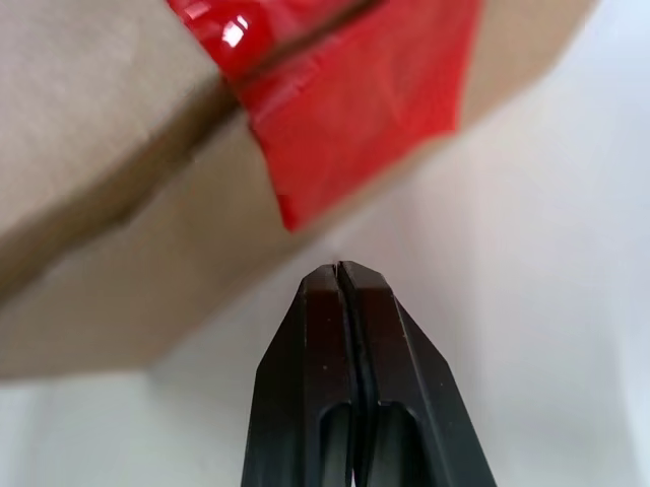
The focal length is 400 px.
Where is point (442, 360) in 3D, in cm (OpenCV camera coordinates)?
(2.1, 2.0, 6.4)

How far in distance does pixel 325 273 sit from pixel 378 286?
11mm

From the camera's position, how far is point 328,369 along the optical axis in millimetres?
60

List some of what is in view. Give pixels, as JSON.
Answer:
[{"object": "red tape", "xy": [346, 112]}]

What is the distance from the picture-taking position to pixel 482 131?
0.108 metres

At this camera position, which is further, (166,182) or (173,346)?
(173,346)

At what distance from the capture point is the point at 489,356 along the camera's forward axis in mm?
91

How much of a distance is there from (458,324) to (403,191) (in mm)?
35

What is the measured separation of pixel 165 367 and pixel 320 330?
53mm

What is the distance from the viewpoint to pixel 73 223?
5.6 centimetres

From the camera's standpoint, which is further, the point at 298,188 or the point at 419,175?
the point at 419,175

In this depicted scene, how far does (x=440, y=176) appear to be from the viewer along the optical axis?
0.104 metres

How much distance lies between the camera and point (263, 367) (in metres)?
0.064

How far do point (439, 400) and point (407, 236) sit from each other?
0.049 metres

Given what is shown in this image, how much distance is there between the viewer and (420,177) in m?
0.103

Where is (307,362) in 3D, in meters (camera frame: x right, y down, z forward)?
(-0.001, 0.019, 0.060)

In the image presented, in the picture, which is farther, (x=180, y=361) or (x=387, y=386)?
(x=180, y=361)

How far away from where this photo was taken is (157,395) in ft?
0.322
